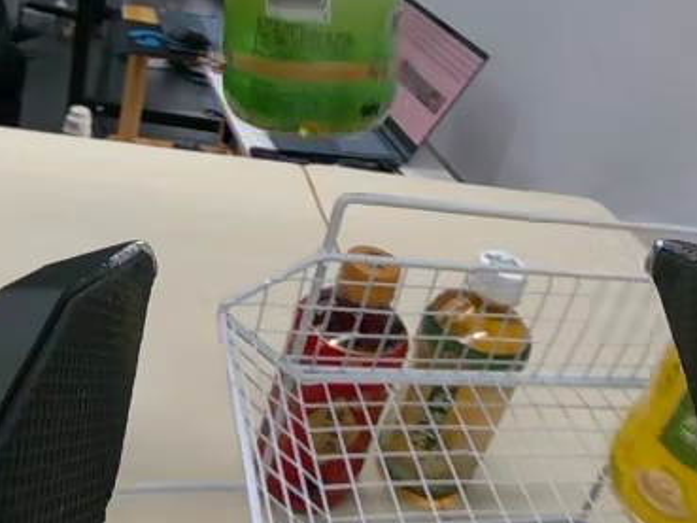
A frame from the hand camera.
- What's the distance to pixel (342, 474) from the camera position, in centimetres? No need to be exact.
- Somewhere near 42 cm.
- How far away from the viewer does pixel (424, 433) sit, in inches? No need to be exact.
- Depth: 17 in.
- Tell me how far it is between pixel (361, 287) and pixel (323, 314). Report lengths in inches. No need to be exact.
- Straight line: 1 in.
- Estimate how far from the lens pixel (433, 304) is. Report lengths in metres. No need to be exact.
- It's about 0.41 m away.
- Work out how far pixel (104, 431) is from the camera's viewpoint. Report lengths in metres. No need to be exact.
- Approximately 0.08 m.
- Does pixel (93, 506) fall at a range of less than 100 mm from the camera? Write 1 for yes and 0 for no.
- 1
